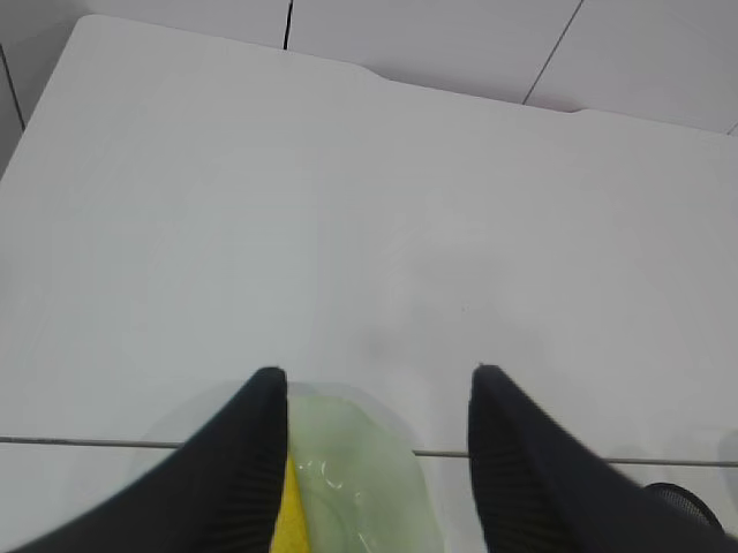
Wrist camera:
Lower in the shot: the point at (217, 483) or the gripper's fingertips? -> the point at (217, 483)
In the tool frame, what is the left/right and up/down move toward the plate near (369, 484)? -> 0.004 meters to the left and 0.281 meters down
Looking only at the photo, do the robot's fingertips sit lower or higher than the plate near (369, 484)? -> higher
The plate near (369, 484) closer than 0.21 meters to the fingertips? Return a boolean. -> false
